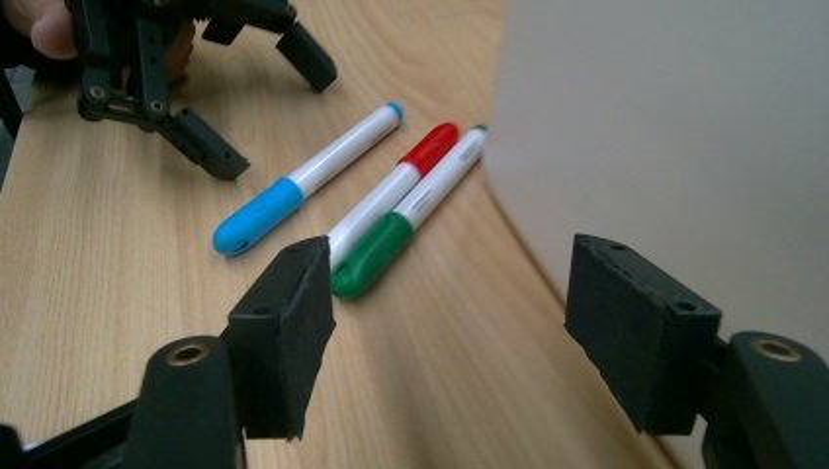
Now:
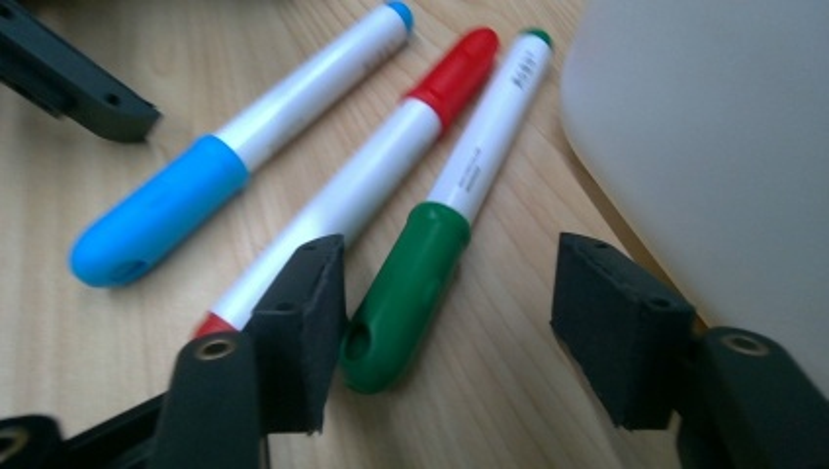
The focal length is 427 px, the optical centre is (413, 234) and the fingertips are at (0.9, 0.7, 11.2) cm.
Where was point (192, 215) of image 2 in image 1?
[274, 219]
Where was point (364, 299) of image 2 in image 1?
[350, 256]
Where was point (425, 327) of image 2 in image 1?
[378, 272]
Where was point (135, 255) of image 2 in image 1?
[245, 237]
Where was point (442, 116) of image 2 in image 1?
[420, 173]
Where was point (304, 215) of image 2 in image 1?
[336, 227]
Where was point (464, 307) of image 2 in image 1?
[410, 274]
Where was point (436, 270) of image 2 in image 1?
[389, 247]
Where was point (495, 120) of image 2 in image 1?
[442, 175]
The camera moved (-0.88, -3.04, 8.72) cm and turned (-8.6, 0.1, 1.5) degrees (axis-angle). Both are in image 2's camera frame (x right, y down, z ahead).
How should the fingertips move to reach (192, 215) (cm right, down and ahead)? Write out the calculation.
Match in image 1: (274, 219)
Lens distortion: small
With the camera's turn undone = (274, 219) rotated by (8.6, -0.1, -1.5) degrees = (270, 158)
Parallax in x = 270 - 192 = 78 px
Pixels from centre = 270 - 413 = -143 px
Depth = (focal length · move right - pixels from centre · move ahead) / parallax = (427 · (-0.88) - (-143) · 8.72) / 78 = (-375.76 - (-1246.96)) / 78 = 871.2 / 78 = 11.2 cm
Right of the camera = (x - centre x) · depth / focal length = (192 - 413) · 11.2 / 427 = -5.8 cm
Down from the camera = (y - centre y) · depth / focal length = (215 - 234) · 11.2 / 427 = -0.5 cm
From the fingertips = (right, down, depth) - fingertips = (-5.8, -0.5, 11.2) - (0.9, 0.7, 11.2) = (-6.7, -1.2, 0.0) cm
Between the fingers? no
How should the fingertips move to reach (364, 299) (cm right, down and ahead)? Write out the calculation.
Match in image 1: (350, 256)
Lens distortion: small
With the camera's turn undone = (350, 256) rotated by (8.6, -0.1, -1.5) degrees = (349, 193)
Parallax in y = 193 - 299 = -106 px
Pixels from centre = 193 - 234 = -41 px
Depth = (focal length · move down - pixels from centre · move ahead) / parallax = (427 · (-3.04) - (-41) · 8.72) / (-106) = (-1298.08 - (-357.52)) / (-106) = -940.56 / (-106) = 8.9 cm
Right of the camera = (x - centre x) · depth / focal length = (364 - 413) · 8.9 / 427 = -1.0 cm
Down from the camera = (y - centre y) · depth / focal length = (299 - 234) · 8.9 / 427 = 1.4 cm
From the fingertips = (right, down, depth) - fingertips = (-1.0, 1.4, 8.9) - (0.9, 0.7, 11.2) = (-1.9, 0.7, -2.3) cm
Between the fingers? yes
